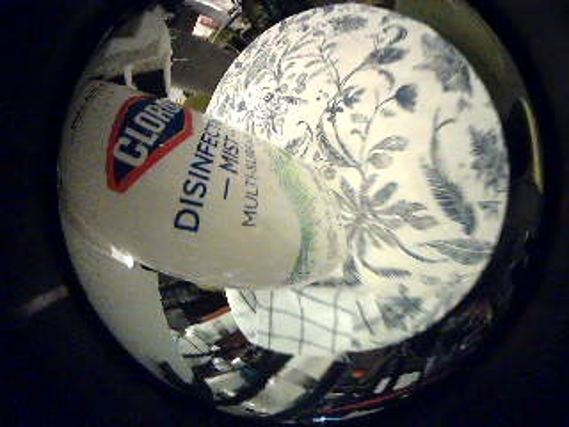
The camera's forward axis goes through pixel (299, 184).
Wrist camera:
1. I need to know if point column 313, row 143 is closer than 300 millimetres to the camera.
Yep
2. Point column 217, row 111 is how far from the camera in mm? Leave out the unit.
402
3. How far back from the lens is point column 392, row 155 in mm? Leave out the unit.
127
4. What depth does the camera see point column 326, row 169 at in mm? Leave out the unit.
171
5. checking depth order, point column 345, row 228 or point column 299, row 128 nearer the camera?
point column 345, row 228
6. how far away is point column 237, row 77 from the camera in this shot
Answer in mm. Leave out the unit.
341
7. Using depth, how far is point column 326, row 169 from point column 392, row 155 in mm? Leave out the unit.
81
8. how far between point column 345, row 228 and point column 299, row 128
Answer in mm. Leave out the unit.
154
